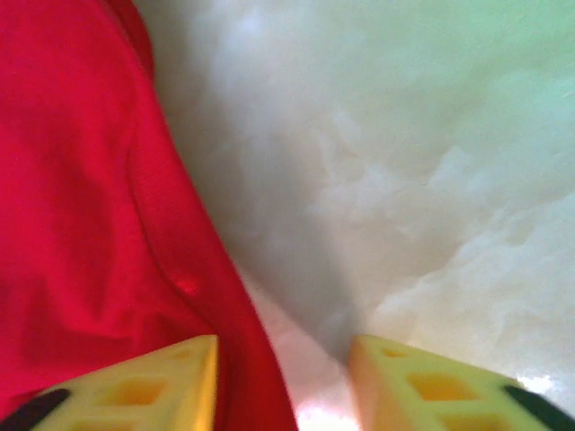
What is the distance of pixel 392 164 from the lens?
8.8cm

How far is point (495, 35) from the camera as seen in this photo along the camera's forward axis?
8.0 centimetres

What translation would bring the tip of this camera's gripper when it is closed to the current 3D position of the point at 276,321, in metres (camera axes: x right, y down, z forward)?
(-0.004, -0.007, 0.005)

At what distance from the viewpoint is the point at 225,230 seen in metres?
0.101

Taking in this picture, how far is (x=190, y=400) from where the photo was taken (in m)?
0.067

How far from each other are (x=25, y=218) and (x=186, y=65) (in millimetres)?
68

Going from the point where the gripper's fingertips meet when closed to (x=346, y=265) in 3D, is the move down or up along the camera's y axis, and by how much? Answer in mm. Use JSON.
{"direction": "up", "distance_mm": 23}

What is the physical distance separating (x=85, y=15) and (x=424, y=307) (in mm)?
119

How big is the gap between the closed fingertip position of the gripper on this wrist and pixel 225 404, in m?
0.021

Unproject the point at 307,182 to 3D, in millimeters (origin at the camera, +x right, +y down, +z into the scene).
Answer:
(5, -10, 94)

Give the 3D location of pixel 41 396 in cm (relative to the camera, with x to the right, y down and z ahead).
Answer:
(-4.3, 3.1, 6.2)

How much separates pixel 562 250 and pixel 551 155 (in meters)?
0.022

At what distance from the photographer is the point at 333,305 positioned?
94mm

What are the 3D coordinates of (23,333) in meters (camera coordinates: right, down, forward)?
(-0.083, 0.036, 0.110)

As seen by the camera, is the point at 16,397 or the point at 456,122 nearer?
the point at 456,122

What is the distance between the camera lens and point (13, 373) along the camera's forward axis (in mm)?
111

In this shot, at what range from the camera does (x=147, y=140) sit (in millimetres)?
94

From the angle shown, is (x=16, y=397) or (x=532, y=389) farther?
(x=16, y=397)

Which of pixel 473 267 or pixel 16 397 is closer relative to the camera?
pixel 473 267

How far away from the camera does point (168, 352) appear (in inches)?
3.10

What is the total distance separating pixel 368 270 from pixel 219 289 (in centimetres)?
3.9

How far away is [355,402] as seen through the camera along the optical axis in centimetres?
9.4

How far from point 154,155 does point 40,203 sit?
4.3cm

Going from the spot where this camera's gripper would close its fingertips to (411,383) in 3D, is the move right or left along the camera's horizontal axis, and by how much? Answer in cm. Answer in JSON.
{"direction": "right", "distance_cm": 2.3}
